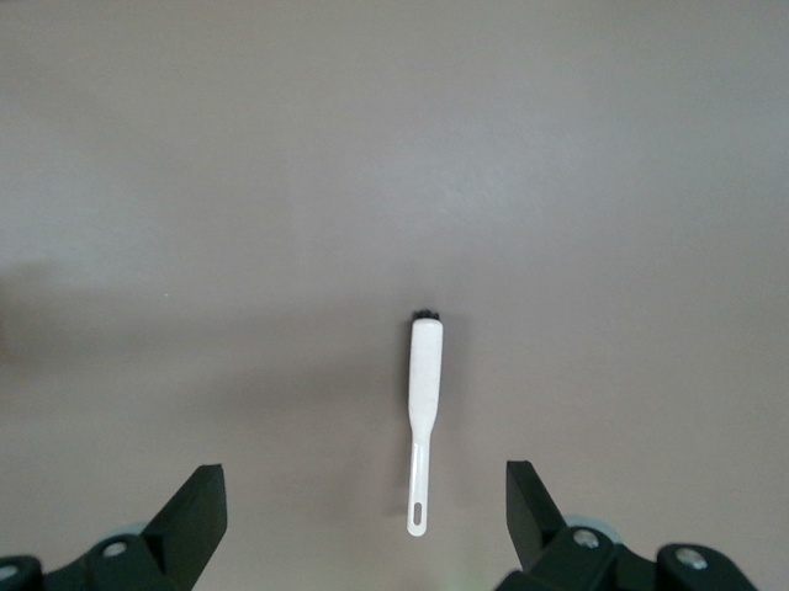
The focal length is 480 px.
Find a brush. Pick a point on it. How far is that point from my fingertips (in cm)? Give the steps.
Where the fingertips would meet: pixel (366, 470), depth ≈ 16.4 cm
Brush: pixel (425, 382), depth ≈ 62.4 cm
Ahead = object depth − fingertip depth = 62.4 − 16.4 = 46.0 cm
Right of the fingertips ≈ 4.8 cm
Down from the fingertips ≈ 5.1 cm
Distance = √(ahead² + right² + down²) = √(46.0² + 4.8² + 5.1²) = 46.5 cm
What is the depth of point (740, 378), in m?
0.67
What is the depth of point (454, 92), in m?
0.61
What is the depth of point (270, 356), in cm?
67.0
